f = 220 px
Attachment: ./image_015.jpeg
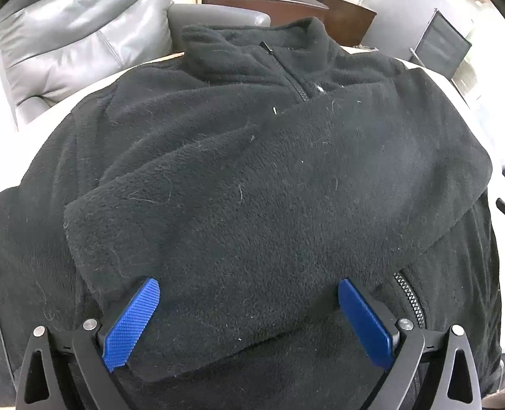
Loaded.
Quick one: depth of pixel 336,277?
Roughly 10.0 centimetres.
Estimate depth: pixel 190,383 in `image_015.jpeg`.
Roughly 8.4 centimetres.
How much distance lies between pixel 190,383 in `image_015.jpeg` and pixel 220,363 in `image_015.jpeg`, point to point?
Roughly 2.3 centimetres.
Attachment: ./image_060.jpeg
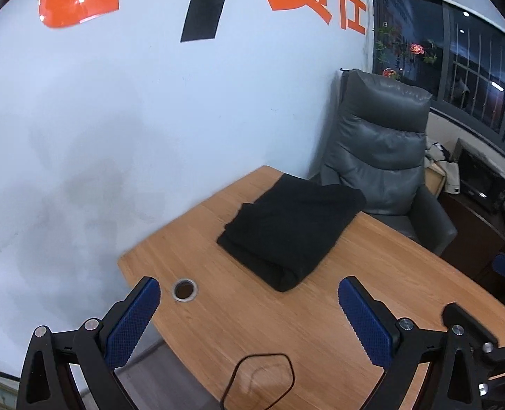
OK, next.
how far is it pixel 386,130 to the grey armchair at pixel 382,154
Roughly 13.2 centimetres.
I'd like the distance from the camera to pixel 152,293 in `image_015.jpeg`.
Roughly 8.9 centimetres.
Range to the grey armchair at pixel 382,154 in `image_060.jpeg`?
Roughly 97.7 centimetres.
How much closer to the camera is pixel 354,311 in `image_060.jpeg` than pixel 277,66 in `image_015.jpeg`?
7.3 centimetres.
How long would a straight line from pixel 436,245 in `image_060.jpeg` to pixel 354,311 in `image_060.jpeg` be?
Roughly 106.4 centimetres.
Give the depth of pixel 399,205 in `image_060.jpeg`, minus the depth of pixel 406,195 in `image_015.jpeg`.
89.4 centimetres.
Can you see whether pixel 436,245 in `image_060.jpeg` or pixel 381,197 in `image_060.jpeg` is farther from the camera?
Pixel 381,197 in `image_060.jpeg`.
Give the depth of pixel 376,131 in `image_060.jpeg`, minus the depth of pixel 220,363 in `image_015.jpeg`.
86.3 centimetres.
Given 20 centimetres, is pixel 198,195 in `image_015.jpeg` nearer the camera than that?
Yes.
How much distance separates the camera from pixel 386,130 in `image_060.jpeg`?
Roughly 93.6 centimetres.
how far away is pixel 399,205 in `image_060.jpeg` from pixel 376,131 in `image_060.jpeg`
Roughly 43.2 centimetres.
